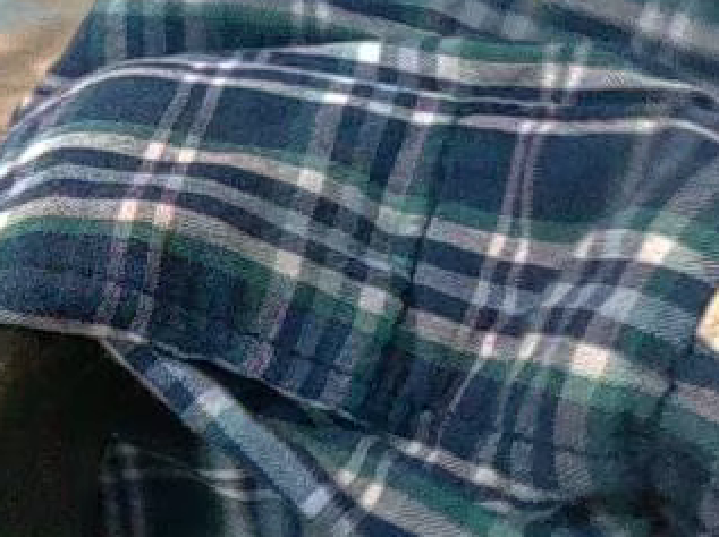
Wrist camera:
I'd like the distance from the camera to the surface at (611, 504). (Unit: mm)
Approx. 79 millimeters.
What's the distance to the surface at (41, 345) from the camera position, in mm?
Approx. 75 millimeters.
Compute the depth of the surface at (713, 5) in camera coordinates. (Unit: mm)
Approx. 97 millimeters.
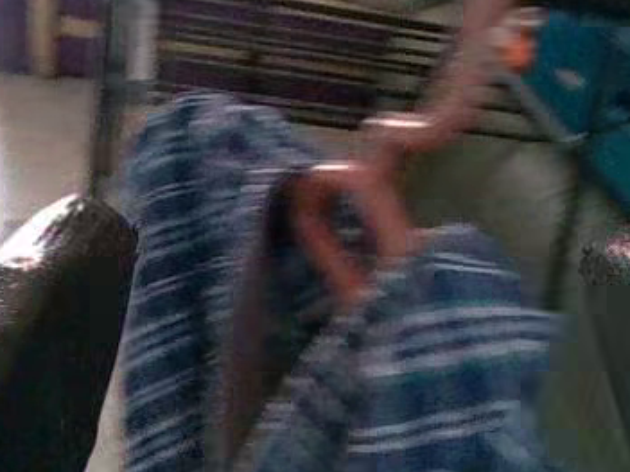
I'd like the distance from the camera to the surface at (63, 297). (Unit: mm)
Approx. 76 millimeters.
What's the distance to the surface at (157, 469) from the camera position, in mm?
Approx. 311 millimeters.
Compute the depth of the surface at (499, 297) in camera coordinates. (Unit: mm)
Approx. 196 millimeters.
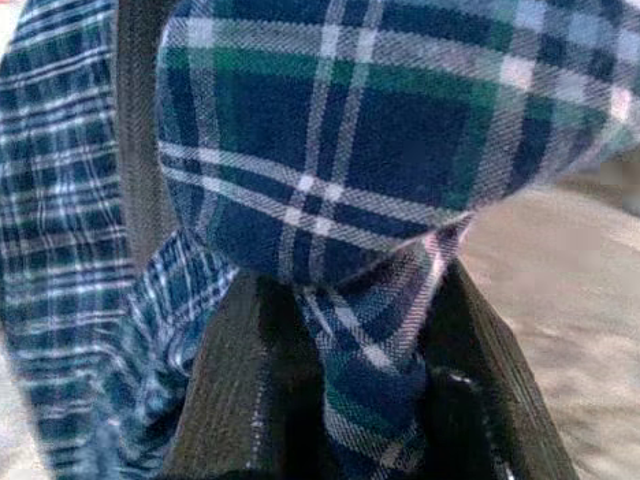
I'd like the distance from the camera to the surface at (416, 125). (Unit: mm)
Approx. 59 millimeters.
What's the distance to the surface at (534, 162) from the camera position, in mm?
Approx. 60 millimeters.
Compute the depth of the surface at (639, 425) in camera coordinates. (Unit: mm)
Approx. 1022 millimeters.
